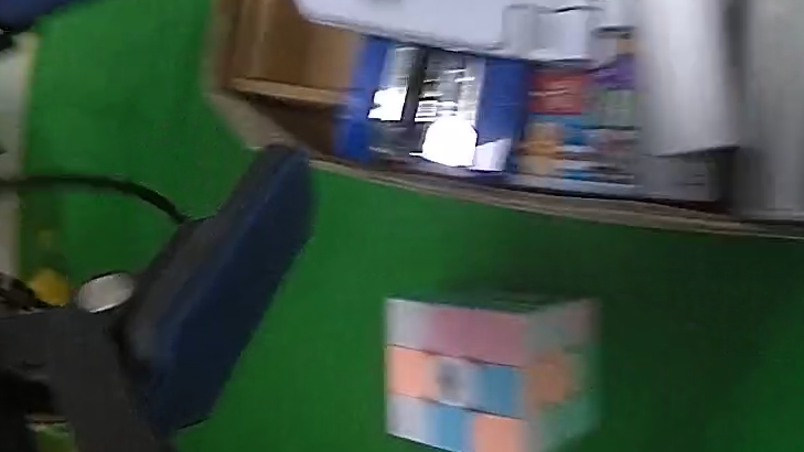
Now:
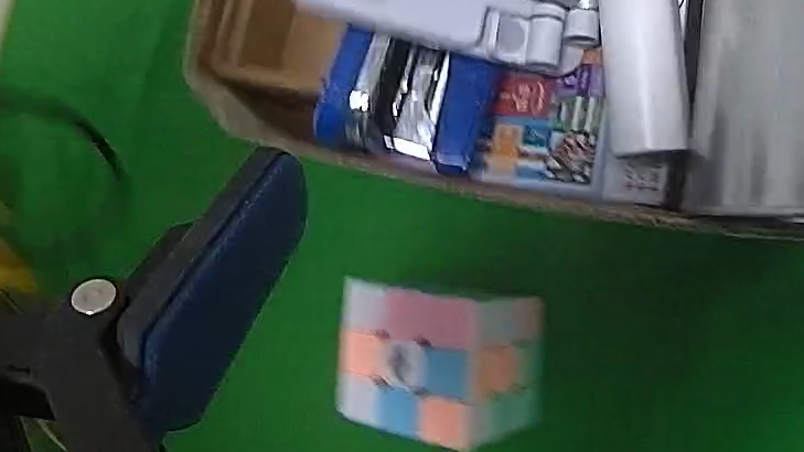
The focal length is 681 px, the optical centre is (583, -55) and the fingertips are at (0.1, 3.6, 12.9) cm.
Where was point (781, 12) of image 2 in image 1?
out of view
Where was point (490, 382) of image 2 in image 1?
[544, 393]
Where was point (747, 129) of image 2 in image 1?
[798, 120]
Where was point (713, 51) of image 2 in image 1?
[756, 36]
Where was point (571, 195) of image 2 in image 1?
[614, 195]
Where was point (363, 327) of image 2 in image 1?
[408, 347]
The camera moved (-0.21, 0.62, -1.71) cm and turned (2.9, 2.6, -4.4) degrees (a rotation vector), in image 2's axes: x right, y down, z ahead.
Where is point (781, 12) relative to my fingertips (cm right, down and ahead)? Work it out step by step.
In image 1: out of view, so can't triangulate
Depth by eye ≈ 18.3 cm
Right of the camera ≈ 5.5 cm
Down from the camera ≈ 1.9 cm
From the fingertips = (right, down, depth) − fingertips = (5.5, 1.9, 18.3) − (0.1, 3.6, 12.9) = (5.4, -1.7, 5.4) cm
Between the fingers? no
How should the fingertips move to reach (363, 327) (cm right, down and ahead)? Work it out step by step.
In image 1: (408, 347)
Lens distortion: large, but it mostly cancels out here
Corrected for the turn = (408, 347) rotated by (-2.9, -2.6, 4.4) degrees = (335, 384)
Shift in y = 384 − 327 = 57 px
Pixels from centre = 384 − (-55) = 439 px
Depth = (focal length × move down − pixels from centre × move ahead) / shift = (681 × 0.62 − 439 × (-1.71)) / 57 = (422.22 − (-750.69)) / 57 = 1172.91 / 57 = 20.6 cm
Right of the camera ≈ -7.8 cm
Down from the camera ≈ 13.7 cm
From the fingertips = (right, down, depth) − fingertips = (-7.8, 13.7, 20.6) − (0.1, 3.6, 12.9) = (-7.9, 10.1, 7.7) cm
Between the fingers? no
